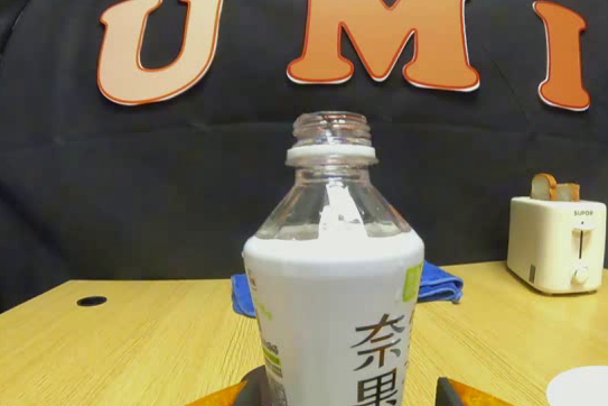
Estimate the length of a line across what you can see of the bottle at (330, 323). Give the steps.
Physical size ≈ 5.1 cm
Endpoints: (260, 336), (414, 308)
Size in the image = sqrt((414 - 260)^2 + (336 - 308)^2) = 157 px
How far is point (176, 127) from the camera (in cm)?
56.8
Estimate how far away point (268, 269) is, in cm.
10.3
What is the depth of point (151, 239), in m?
0.605
